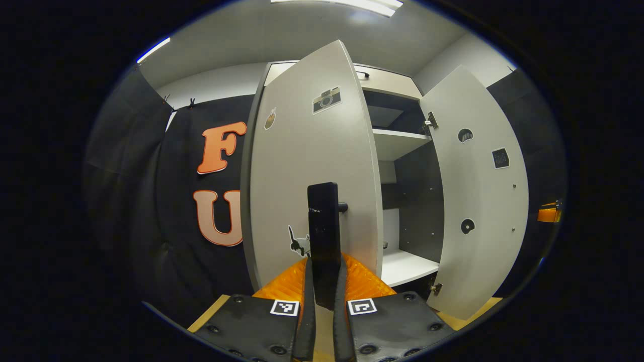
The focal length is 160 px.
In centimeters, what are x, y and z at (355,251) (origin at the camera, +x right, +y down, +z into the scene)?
(2.5, 5.7, 10.6)

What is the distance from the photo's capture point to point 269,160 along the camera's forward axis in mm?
152

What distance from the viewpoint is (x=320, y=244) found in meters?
0.095

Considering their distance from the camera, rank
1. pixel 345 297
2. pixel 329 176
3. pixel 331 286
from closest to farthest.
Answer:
pixel 345 297
pixel 331 286
pixel 329 176

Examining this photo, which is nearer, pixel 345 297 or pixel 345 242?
pixel 345 297

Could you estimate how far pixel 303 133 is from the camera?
138mm

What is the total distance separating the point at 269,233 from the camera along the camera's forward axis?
0.464 ft

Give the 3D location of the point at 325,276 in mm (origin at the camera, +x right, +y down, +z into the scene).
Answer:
(2, 71, 90)

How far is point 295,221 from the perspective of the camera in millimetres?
131

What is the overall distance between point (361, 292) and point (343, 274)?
0.021m

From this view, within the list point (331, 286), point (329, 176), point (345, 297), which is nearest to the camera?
point (345, 297)

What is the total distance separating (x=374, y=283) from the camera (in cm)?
7.0

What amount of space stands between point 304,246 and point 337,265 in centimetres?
4.0

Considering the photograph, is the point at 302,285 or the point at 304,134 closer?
the point at 302,285

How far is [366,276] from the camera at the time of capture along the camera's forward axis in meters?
0.078

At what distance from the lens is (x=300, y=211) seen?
0.424ft

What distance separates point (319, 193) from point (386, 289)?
0.078 metres

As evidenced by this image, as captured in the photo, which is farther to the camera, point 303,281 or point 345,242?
point 345,242

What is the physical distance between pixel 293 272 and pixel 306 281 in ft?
0.052

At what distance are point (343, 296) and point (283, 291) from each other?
1.23 inches

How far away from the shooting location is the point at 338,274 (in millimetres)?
85

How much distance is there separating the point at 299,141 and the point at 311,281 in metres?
0.125

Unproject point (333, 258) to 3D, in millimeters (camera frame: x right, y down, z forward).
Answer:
(7, 54, 90)
